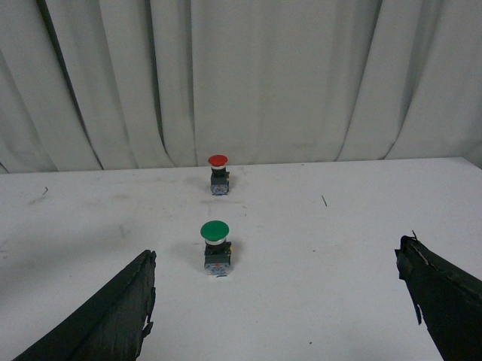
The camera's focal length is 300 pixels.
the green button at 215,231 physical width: 37 mm
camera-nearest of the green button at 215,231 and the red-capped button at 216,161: the green button
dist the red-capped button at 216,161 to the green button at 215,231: 212 mm
